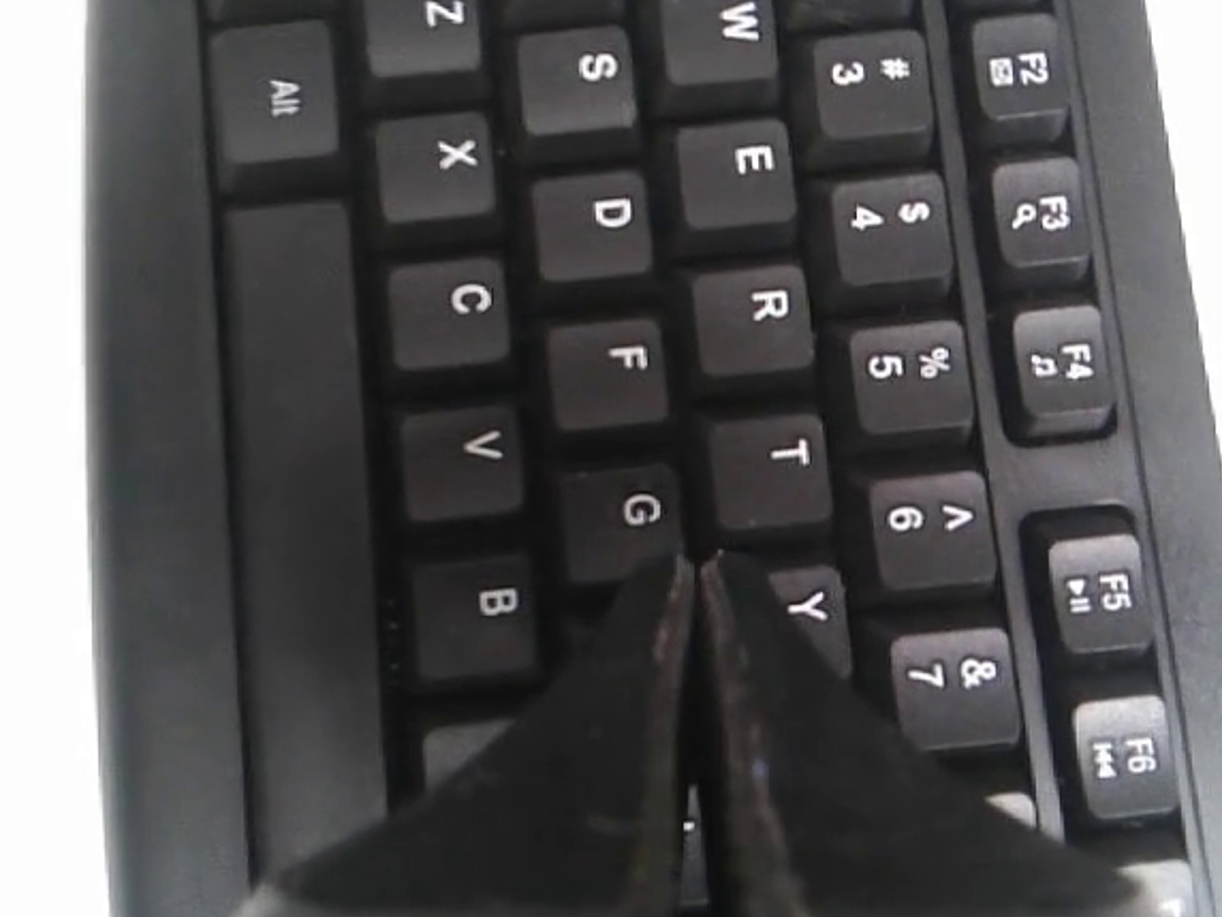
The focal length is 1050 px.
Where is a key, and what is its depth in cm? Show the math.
Position in the image: (272, 75)
Edges: (267, 28), (284, 194)
Span in the image = √((284 - 267)² + (194 - 28)²) = 167 px
True span ≈ 2.1 cm
Depth = focal length · true span / span in the image = 1050 · 2.1 / 167 = 13.2 cm
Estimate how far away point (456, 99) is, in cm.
13.4
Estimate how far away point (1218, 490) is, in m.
0.131
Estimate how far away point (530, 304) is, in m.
0.132
